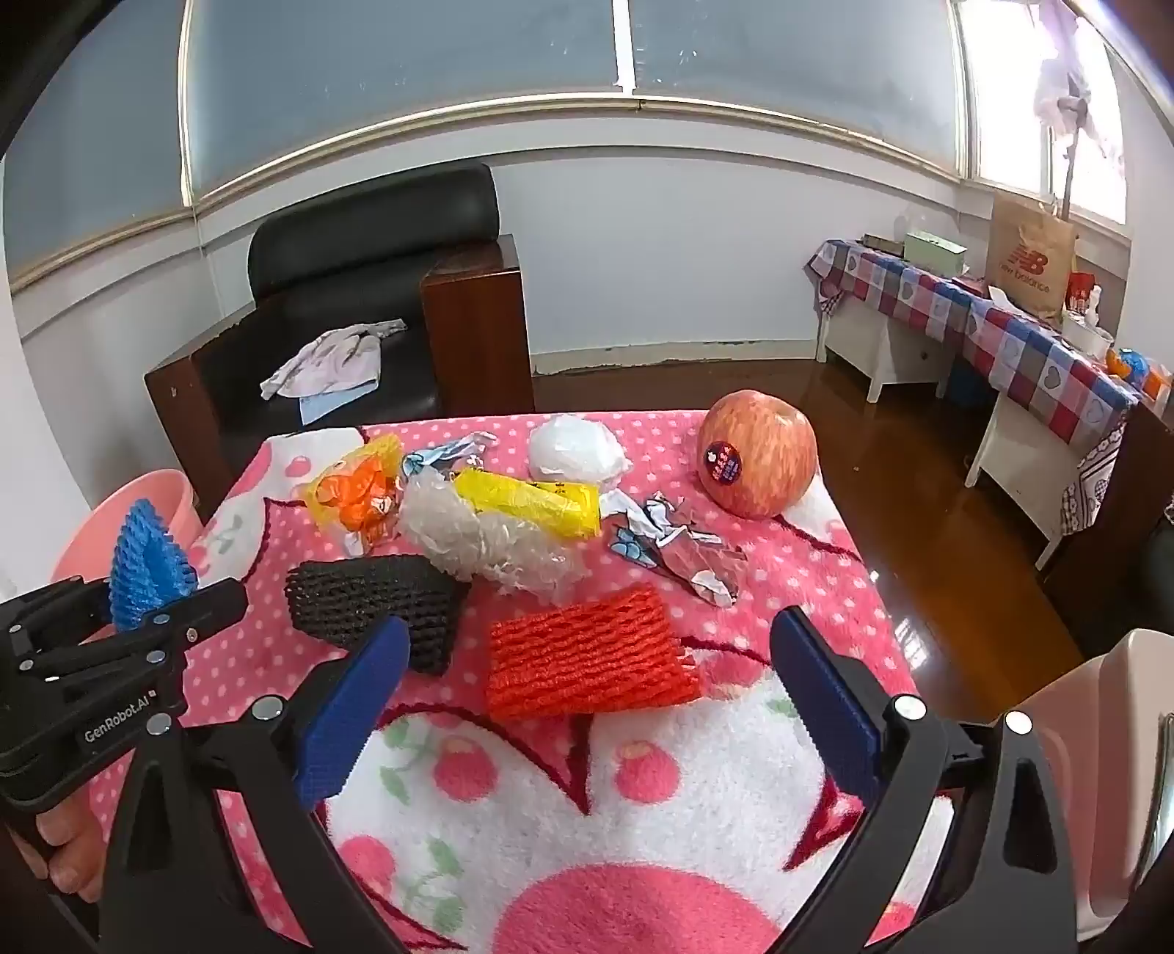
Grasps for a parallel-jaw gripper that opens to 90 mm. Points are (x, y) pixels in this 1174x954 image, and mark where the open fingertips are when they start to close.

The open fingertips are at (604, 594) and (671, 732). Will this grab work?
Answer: Yes

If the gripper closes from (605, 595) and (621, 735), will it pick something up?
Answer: Yes

